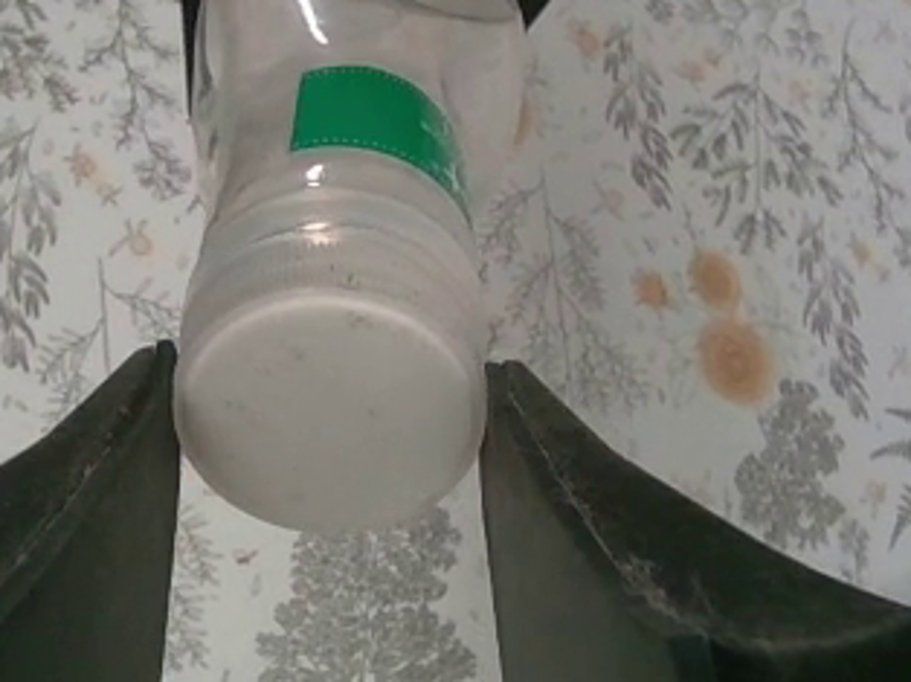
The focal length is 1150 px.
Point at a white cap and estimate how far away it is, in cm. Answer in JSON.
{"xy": [332, 341], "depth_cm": 13.6}
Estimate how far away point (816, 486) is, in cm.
54.3
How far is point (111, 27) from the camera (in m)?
0.521
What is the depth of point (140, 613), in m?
0.115
